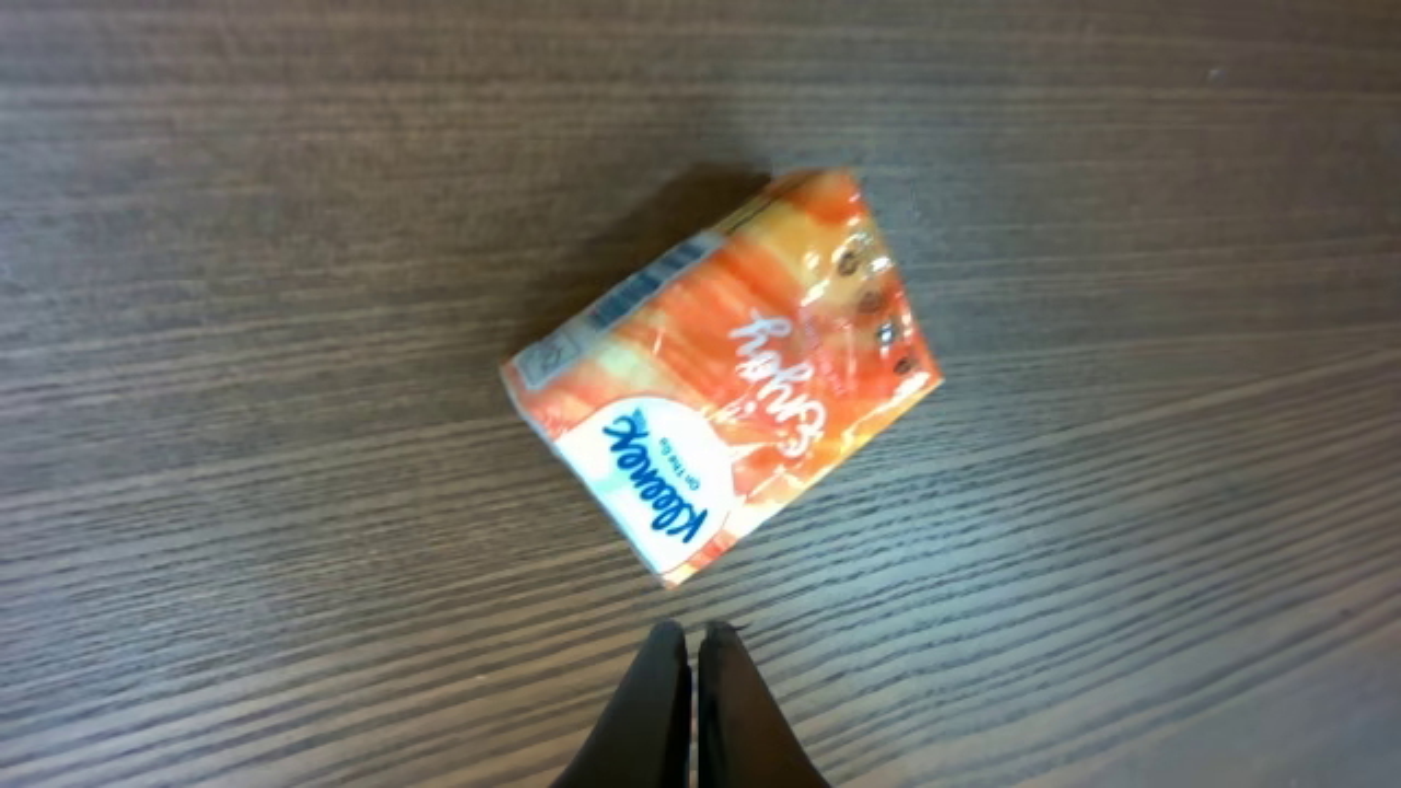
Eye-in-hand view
**Does the orange tissue pack measure less than 20 cm from side to side?**
yep

**Need depth of the wooden table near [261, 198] from the camera.**
about 12.3 cm

